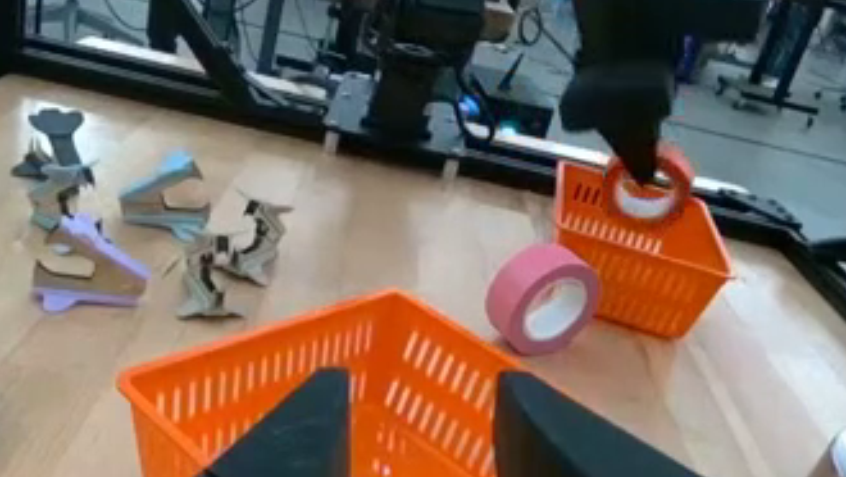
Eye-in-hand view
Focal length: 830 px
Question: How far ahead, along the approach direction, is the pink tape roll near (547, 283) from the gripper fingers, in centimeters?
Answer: 32.3

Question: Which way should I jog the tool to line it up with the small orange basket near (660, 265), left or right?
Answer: right

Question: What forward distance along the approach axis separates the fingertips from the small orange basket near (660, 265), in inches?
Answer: 15.2

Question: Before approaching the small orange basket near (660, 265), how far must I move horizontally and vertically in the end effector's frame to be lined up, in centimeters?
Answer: right 18.0, then down 12.3

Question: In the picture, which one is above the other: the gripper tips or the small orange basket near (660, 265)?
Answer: The small orange basket near (660, 265).

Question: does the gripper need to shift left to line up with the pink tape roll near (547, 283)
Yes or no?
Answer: No.

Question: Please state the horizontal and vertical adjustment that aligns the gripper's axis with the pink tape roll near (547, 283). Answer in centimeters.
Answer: right 9.5, then down 11.0

